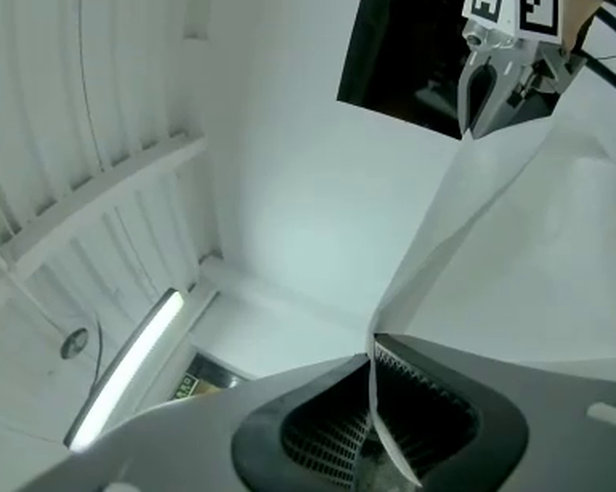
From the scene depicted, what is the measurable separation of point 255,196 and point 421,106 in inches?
54.48

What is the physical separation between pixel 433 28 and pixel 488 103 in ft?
1.903

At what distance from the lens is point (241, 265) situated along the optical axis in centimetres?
251.0

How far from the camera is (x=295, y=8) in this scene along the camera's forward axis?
89.1 centimetres

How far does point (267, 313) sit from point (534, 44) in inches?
105.90

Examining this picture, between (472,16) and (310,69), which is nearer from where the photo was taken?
(472,16)

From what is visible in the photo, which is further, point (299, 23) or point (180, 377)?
point (180, 377)

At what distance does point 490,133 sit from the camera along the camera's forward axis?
0.619 ft

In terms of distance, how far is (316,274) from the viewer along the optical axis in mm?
2125

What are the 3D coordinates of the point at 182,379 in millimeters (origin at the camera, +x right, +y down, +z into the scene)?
(-1202, 1223, 2113)

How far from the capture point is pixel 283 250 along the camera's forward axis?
208.6 centimetres

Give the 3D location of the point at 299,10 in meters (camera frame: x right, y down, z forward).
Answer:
(-0.115, -1.138, 0.892)

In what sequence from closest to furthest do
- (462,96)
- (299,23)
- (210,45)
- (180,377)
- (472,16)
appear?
(472,16) → (462,96) → (299,23) → (210,45) → (180,377)

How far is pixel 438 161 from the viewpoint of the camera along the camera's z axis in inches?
42.79

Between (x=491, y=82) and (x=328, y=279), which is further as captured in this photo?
(x=328, y=279)

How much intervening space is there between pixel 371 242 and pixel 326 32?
51.12 inches

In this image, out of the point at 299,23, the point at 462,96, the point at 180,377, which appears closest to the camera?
the point at 462,96

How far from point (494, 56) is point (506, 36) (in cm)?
3.2

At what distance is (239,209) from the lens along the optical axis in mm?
1967

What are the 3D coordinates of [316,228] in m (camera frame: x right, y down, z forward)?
(0.062, -0.128, 1.762)

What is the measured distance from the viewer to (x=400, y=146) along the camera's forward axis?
3.716ft

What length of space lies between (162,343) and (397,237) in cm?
228.2

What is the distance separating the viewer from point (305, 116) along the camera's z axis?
4.106ft
